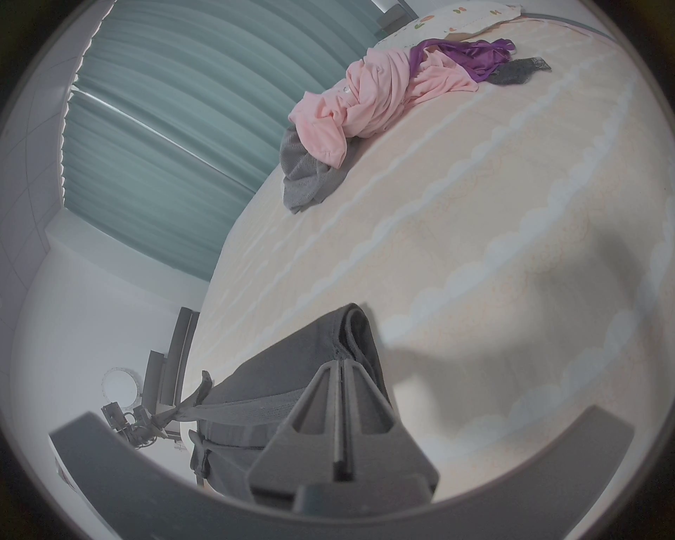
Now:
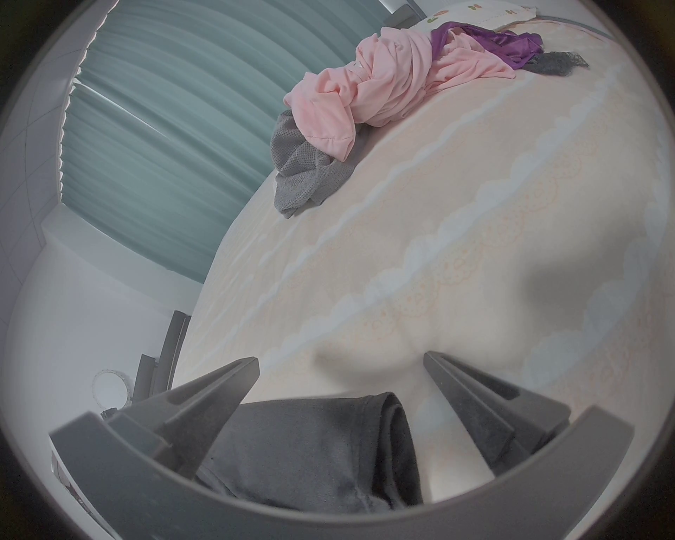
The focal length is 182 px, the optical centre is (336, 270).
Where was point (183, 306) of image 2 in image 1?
[190, 302]
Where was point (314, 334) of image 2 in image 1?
[319, 289]
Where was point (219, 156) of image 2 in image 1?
[221, 157]
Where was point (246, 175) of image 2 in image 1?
[248, 174]
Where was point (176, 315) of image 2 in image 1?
[183, 312]
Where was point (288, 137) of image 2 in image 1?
[293, 149]
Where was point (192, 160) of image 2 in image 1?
[195, 161]
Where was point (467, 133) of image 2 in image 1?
[423, 147]
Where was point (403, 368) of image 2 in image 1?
[371, 295]
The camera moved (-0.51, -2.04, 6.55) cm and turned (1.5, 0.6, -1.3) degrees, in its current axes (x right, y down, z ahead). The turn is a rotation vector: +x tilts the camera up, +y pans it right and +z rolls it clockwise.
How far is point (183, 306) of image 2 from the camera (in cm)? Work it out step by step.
Same point in image 1: (190, 302)
Lens distortion: too large to triangulate
Depth by eye ≈ 190.3 cm
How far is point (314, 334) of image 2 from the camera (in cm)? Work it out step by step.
Same point in image 1: (319, 289)
Lens distortion: small
Without the rotation = (319, 289) rotated by (-1.5, -0.6, 1.3) degrees = (317, 293)
Shift in y = 293 - 334 = -41 px
Pixels from centre = 293 - 270 = 23 px
Depth = (focal length * move down - pixels from centre * move ahead) / shift = (182 * (-2.04) - 23 * 6.55) / (-41) = (-371.28 - 150.65) / (-41) = -521.93 / (-41) = 12.7 cm
